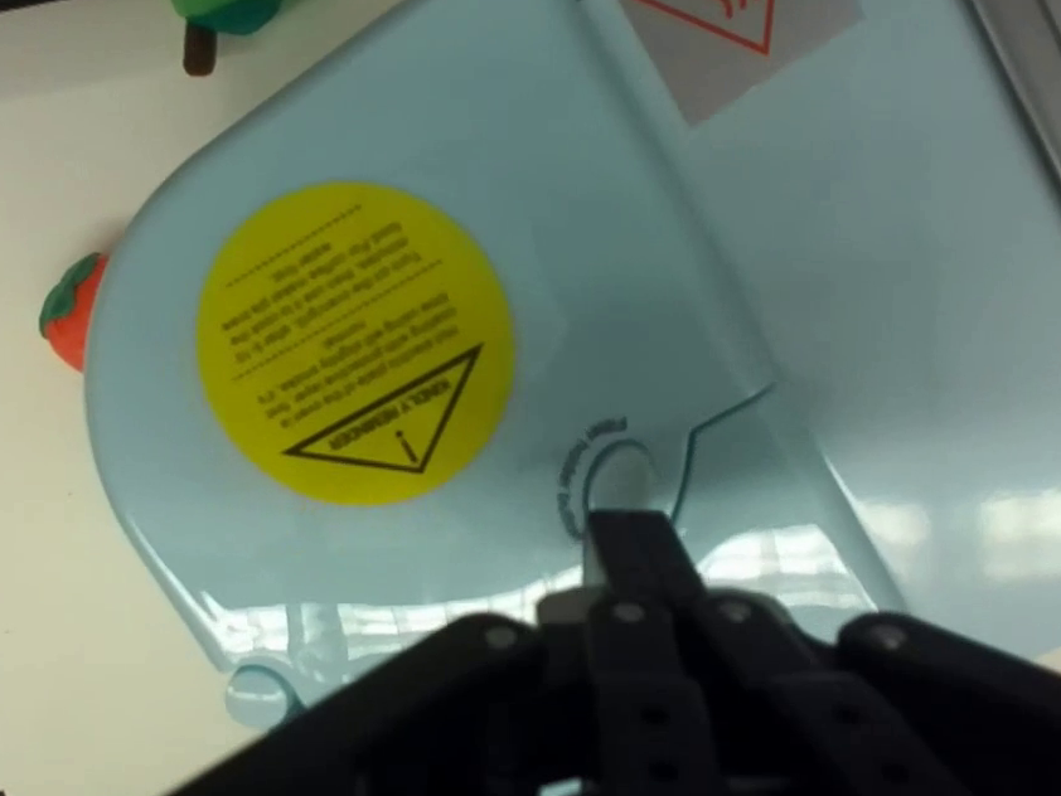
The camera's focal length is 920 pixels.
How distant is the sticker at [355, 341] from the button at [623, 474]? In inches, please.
Approximately 2.3 inches.
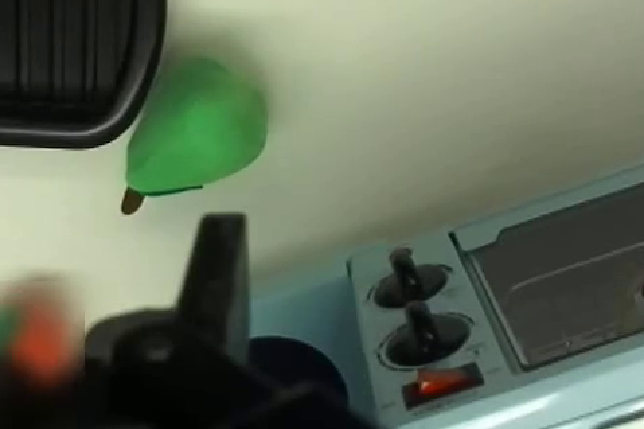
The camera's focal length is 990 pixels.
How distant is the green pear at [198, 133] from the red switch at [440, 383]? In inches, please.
Approximately 7.0 inches.
